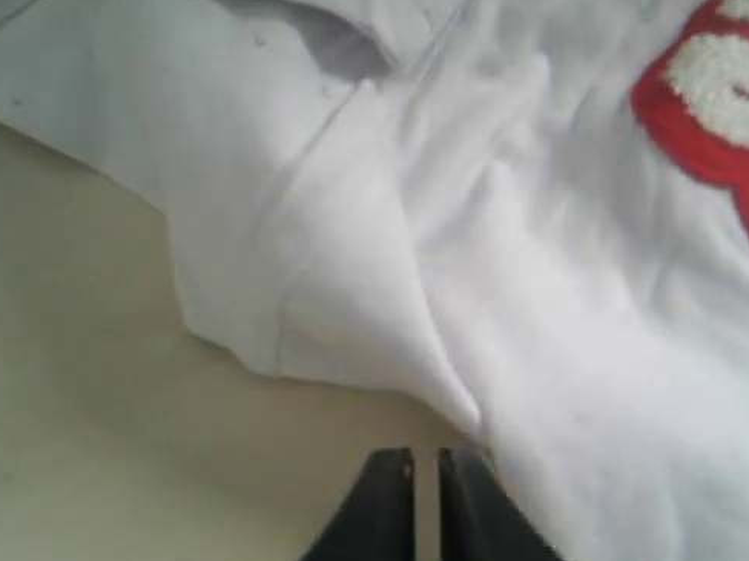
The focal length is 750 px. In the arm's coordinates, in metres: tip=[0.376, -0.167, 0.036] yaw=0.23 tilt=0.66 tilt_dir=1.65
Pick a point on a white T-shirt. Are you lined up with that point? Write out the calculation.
White T-shirt: at (602, 229)
Where the gripper would land, going straight down: (396, 514)
Offset right in the image ≈ 0.055 m
Offset up in the image ≈ 0.074 m
Image right, in the arm's axes = (cos(yaw), sin(yaw)) = (cos(0.23), sin(0.23)) = (0.974, 0.228)
Image up, in the arm's axes = (-sin(yaw), cos(yaw)) = (-0.228, 0.974)
Move = offset right · image right + offset up · image up = 0.055 · (0.974, 0.228) + 0.074 · (-0.228, 0.974) = (0.037, 0.085) m
Goal = tip + move = (0.376, -0.167) + (0.037, 0.085) = (0.413, -0.082) m
Distance to move = √(0.037² + 0.085²) = 0.093 m
Lined up (within 0.02 m)? 0.093 ≥ 0.02, so no
